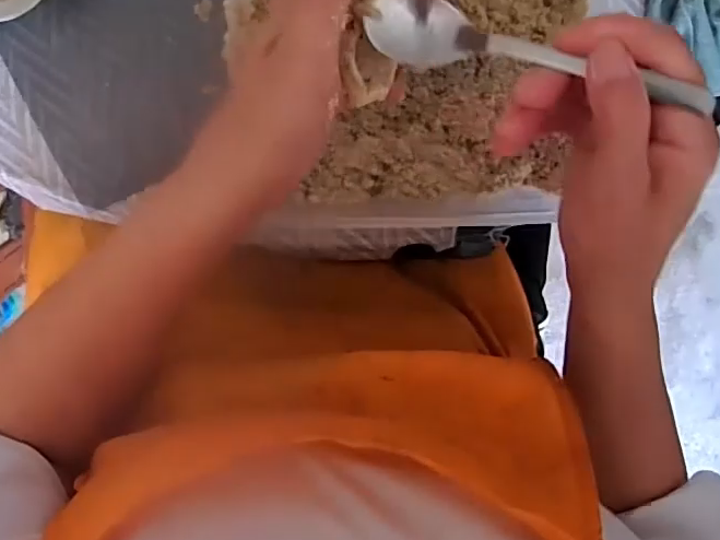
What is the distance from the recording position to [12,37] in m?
0.340

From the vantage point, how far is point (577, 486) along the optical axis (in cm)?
26.2

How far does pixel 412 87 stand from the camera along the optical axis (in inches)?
14.35

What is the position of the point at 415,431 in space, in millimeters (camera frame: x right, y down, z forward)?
(25, 70, 288)

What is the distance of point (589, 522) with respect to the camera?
24.6 cm

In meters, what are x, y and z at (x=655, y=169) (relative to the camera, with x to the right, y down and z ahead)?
(0.115, -0.036, 0.238)

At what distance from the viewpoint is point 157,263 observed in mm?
267

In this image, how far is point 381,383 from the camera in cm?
31.5

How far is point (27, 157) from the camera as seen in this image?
361mm

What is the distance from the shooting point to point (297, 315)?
388 millimetres

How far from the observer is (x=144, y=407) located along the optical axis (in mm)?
306

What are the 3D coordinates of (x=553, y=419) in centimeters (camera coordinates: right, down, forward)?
(8.9, 6.7, 29.0)
